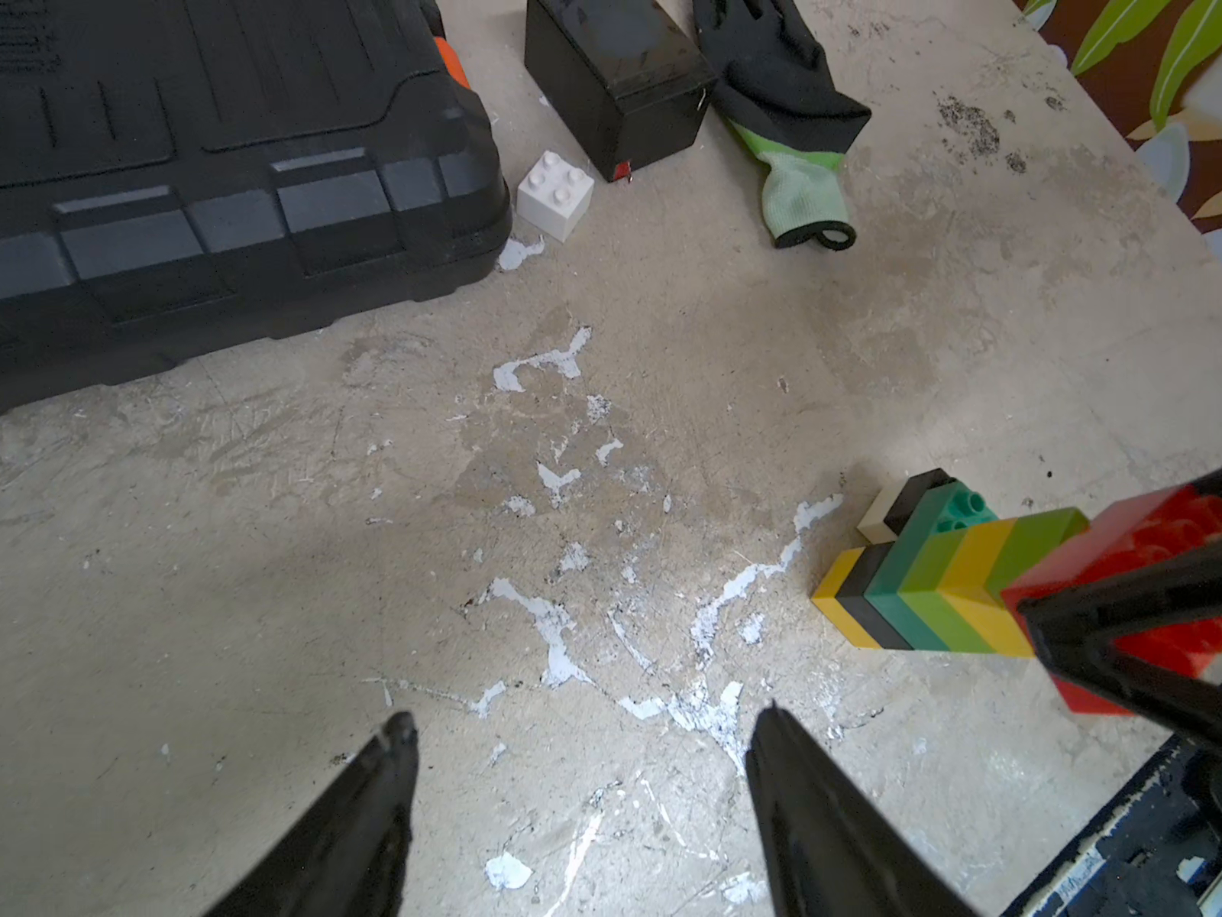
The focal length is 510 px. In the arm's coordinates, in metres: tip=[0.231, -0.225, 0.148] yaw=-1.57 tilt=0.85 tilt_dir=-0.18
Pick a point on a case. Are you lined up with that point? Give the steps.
Case: at (148, 197)
Going straight down, the gripper lands at: (535, 694)
Error right in the picture ≈ -0.143 m
Error up in the picture ≈ 0.151 m
Picture right, in the arm's axes = (cos(yaw), sin(yaw)) = (cos(-1.57), sin(-1.57)) = (0.001, -1.000)
Picture up, in the arm's axes = (-sin(yaw), cos(yaw)) = (1.000, 0.001)
Move = error right × picture right + error up × picture up = -0.143 × (0.001, -1.000) + 0.151 × (1.000, 0.001) = (0.151, 0.143) m
Goal = tip + move = (0.231, -0.225) + (0.151, 0.143) = (0.382, -0.082) m
Distance to move = √(0.151² + 0.143²) = 0.208 m
Lined up (within 0.02 m)? 0.208 ≥ 0.02, so no
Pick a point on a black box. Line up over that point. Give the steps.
Black box: at (616, 79)
Going straight down, the gripper lands at: (535, 694)
Error right in the picture ≈ 0.029 m
Error up in the picture ≈ 0.286 m
Picture right, in the arm's axes = (cos(yaw), sin(yaw)) = (cos(-1.57), sin(-1.57)) = (0.001, -1.000)
Picture up, in the arm's axes = (-sin(yaw), cos(yaw)) = (1.000, 0.001)
Move = error right × picture right + error up × picture up = 0.029 × (0.001, -1.000) + 0.286 × (1.000, 0.001) = (0.286, -0.029) m
Goal = tip + move = (0.231, -0.225) + (0.286, -0.029) = (0.517, -0.254) m
Distance to move = √(0.286² + (-0.029)²) = 0.287 m
Lined up before the move (within 0.02 m)? 0.287 ≥ 0.02, so no
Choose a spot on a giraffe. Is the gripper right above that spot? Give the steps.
Giraffe: at (933, 587)
Going straight down, the gripper lands at: (535, 694)
Error right in the picture ≈ 0.142 m
Error up in the picture ≈ 0.036 m
Picture right, in the arm's axes = (cos(yaw), sin(yaw)) = (cos(-1.57), sin(-1.57)) = (0.001, -1.000)
Picture up, in the arm's axes = (-sin(yaw), cos(yaw)) = (1.000, 0.001)
Move = error right × picture right + error up × picture up = 0.142 × (0.001, -1.000) + 0.036 × (1.000, 0.001) = (0.036, -0.142) m
Goal = tip + move = (0.231, -0.225) + (0.036, -0.142) = (0.267, -0.367) m
Distance to move = √(0.036² + (-0.142)²) = 0.146 m
Lined up (within 0.02 m)? 0.146 ≥ 0.02, so no
